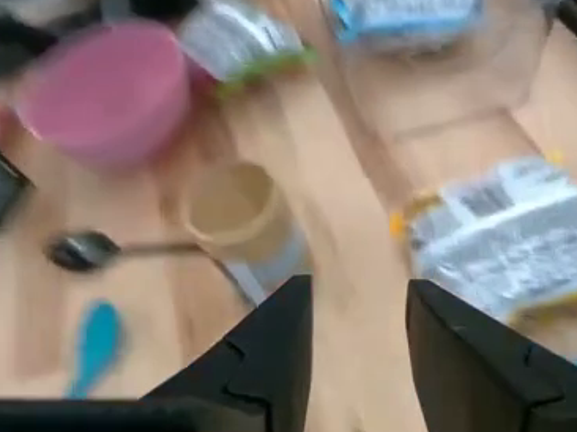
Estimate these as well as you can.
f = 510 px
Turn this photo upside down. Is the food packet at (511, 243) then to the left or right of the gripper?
left
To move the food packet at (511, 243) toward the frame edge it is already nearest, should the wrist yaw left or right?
left
